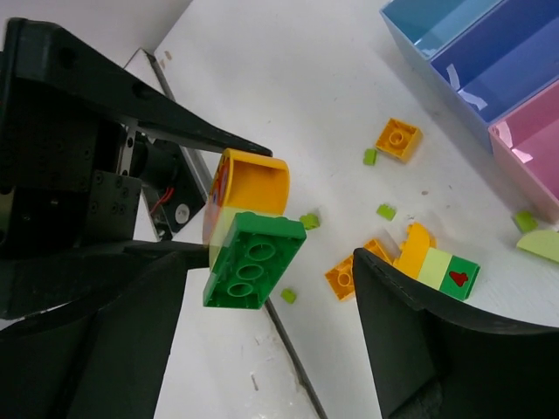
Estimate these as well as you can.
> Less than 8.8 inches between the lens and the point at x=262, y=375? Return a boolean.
false
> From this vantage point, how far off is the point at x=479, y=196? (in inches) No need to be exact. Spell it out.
twelve inches
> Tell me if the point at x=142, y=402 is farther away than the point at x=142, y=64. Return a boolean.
false
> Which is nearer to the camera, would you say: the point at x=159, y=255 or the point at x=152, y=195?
the point at x=159, y=255
